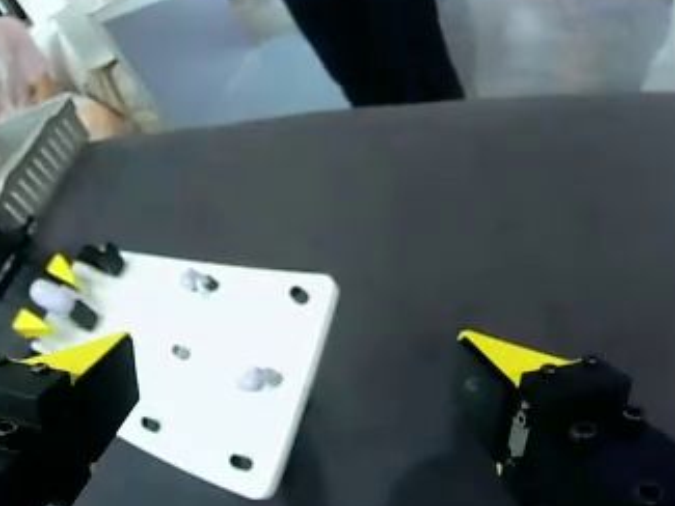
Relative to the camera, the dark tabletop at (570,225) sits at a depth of 26.6 centimeters.
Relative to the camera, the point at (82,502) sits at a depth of 26.6 centimeters.
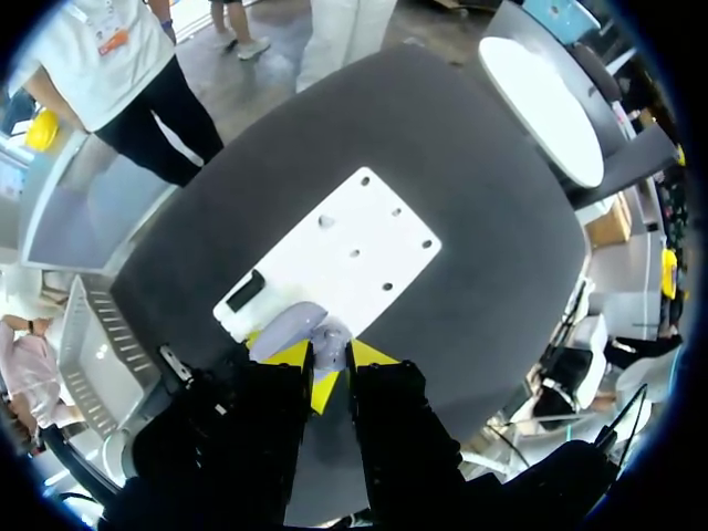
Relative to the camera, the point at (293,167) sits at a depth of 31.6 centimeters.
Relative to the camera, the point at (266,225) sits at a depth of 30.6 centimeters.
